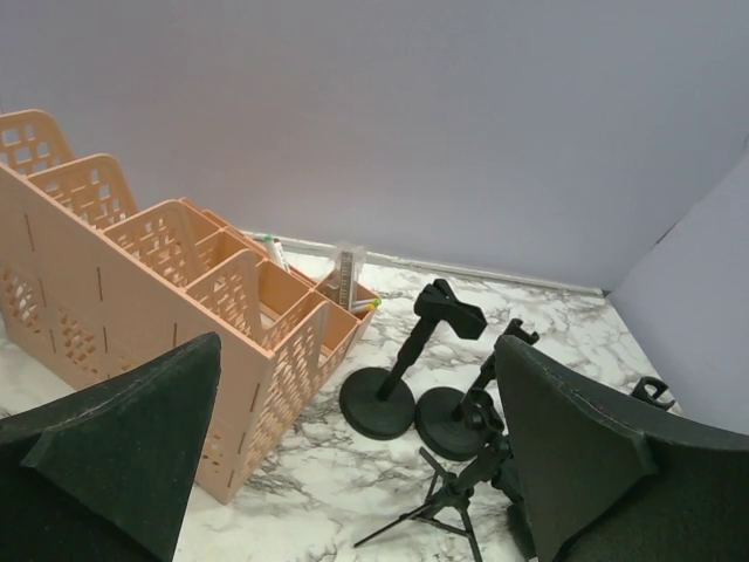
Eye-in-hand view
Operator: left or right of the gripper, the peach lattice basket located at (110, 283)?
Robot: left
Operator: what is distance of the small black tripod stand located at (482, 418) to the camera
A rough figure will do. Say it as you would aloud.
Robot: four hundred forty-four millimetres
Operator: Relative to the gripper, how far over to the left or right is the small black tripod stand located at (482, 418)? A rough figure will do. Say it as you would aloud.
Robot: right: one hundred eight millimetres
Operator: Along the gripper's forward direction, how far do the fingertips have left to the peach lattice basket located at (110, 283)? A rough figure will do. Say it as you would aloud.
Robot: one hundred fifty-one millimetres
